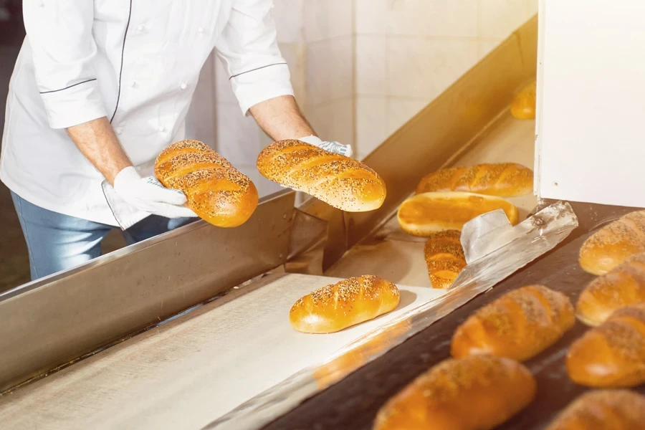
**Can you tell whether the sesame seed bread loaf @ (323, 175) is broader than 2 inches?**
Yes.

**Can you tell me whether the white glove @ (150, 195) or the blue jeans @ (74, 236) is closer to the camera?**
Looks like the white glove.

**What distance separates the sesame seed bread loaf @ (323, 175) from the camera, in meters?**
The sesame seed bread loaf @ (323, 175) sits about 2.03 meters away.

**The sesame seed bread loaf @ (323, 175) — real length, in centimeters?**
Looks like 25 centimeters.

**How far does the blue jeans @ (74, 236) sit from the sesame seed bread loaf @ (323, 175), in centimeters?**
My estimate is 62 centimeters.

